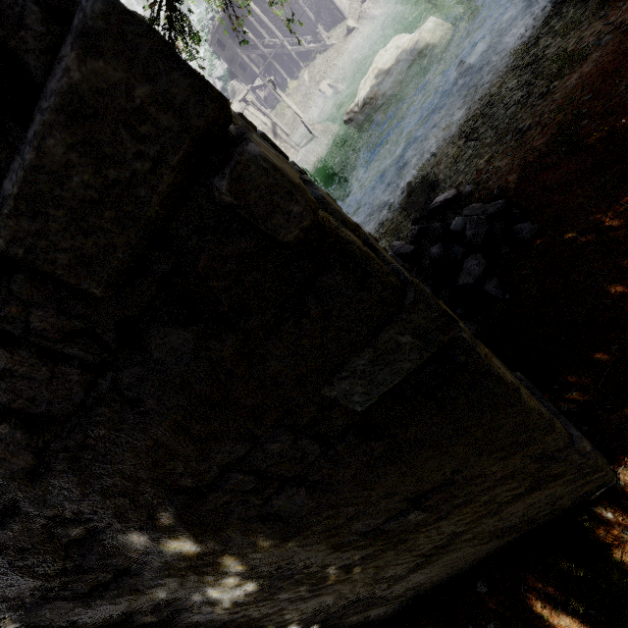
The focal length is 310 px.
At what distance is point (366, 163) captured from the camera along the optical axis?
17.7m

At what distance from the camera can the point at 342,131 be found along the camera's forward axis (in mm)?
23375

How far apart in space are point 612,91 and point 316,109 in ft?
94.2

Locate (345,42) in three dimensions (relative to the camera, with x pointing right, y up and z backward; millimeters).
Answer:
(2998, 25503, -29516)

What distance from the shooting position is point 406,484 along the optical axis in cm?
232

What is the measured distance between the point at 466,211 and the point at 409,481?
6.09 metres

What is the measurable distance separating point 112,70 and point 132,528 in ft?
7.36

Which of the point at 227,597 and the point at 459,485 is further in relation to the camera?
the point at 227,597

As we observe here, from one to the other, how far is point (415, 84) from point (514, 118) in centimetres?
1215

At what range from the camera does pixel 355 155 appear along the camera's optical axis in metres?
19.7

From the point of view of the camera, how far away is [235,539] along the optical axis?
2.21 meters

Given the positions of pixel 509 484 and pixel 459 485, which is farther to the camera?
pixel 509 484

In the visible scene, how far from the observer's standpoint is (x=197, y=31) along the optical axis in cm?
414

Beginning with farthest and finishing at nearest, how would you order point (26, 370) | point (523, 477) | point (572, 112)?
point (572, 112) > point (523, 477) > point (26, 370)

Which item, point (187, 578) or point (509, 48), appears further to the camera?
point (509, 48)

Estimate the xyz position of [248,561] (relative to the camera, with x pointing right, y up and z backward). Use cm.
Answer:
(-51, -195, -247)

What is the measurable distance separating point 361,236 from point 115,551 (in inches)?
97.5

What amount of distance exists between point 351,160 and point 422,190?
11362mm

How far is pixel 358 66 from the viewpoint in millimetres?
26281

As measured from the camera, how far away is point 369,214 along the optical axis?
13.8 metres

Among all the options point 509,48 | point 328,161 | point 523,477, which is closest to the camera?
point 523,477

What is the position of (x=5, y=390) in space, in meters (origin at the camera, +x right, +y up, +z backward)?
(-1.16, -0.29, -1.18)

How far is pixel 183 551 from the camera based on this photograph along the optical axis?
7.07 feet
